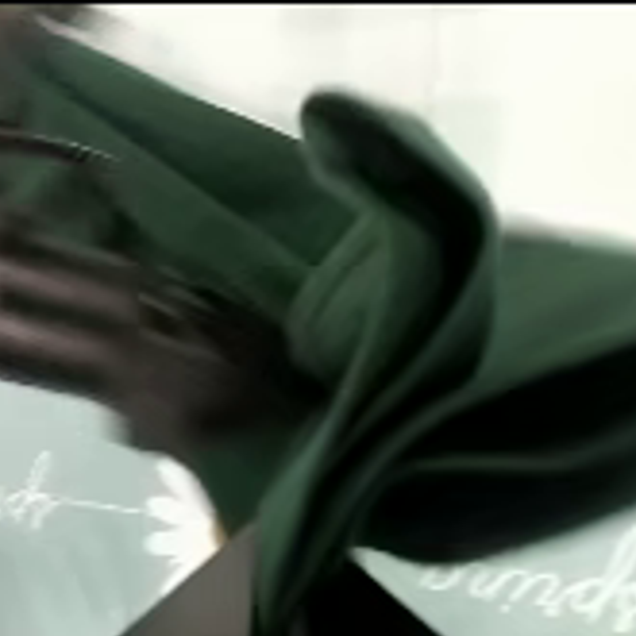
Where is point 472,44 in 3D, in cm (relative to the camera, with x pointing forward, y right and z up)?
(41.4, 6.9, 12.4)

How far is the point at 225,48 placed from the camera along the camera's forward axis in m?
0.470

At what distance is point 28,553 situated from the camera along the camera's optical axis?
495 mm

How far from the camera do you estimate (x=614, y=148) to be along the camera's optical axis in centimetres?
38.4

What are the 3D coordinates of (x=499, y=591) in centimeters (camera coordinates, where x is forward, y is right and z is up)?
(39.0, 8.0, -12.1)

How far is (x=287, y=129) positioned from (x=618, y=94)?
0.155m

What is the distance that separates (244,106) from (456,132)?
0.375 feet

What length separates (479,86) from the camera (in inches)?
16.18

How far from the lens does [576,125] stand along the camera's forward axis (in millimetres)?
391

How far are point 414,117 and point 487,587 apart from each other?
21.8 cm

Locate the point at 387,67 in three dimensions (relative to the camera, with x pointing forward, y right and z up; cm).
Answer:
(43.1, 3.3, 11.9)

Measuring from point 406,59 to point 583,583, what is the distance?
0.250 metres

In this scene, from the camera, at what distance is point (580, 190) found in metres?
0.388

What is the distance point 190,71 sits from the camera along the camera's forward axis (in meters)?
0.477

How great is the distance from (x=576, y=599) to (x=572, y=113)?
208 mm

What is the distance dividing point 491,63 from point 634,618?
0.248 meters

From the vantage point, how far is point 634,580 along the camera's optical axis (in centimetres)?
36.8

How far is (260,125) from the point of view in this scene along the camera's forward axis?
450 millimetres
